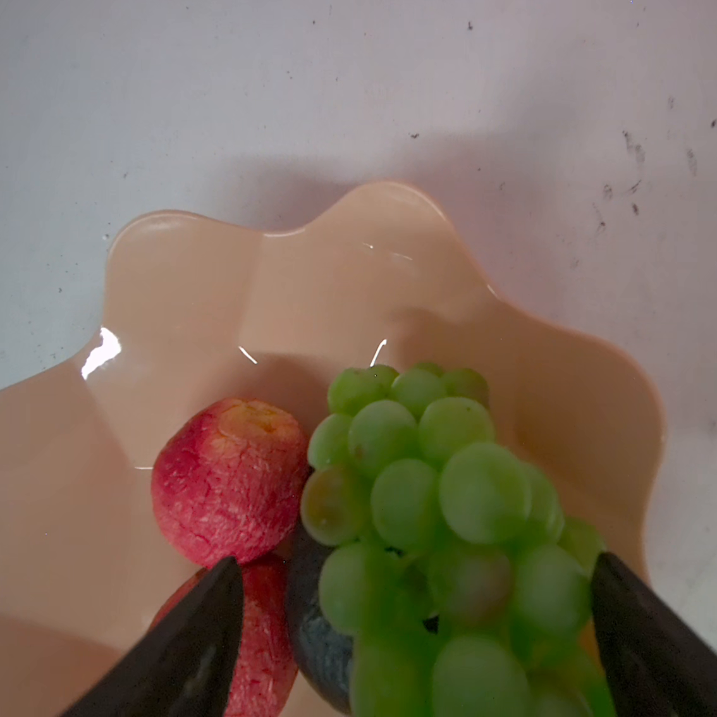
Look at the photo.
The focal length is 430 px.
**Q: in the gripper frame, how should the end effector translate to align with the dark avocado @ <316, 642>? Reply in plain English.**
It needs 28 millimeters left and 52 millimeters down.

**Robot, how far are your fingertips from the apple @ <229, 480>? Reply in plain English.**
Around 79 millimeters to the apple @ <229, 480>.

**The peach fruit bowl @ <221, 300> — how far ahead of the fingertips along the approach axis? Reply in plain English.**
That'd be 100 millimeters.

**Does the end effector need a leftward or rightward shift to align with the peach fruit bowl @ <221, 300>? Reply in plain English.**
Left for the peach fruit bowl @ <221, 300>.

**How far ahead of your fingertips is the dark avocado @ <316, 642>, counting only the way the gripper faces? Reply in plain English.**
Close to 17 millimeters.

**The peach fruit bowl @ <221, 300> relative to the end effector axis, up/down, as seen from the wrist camera? Reply in plain English.**
21 millimeters up relative to the gripper axis.

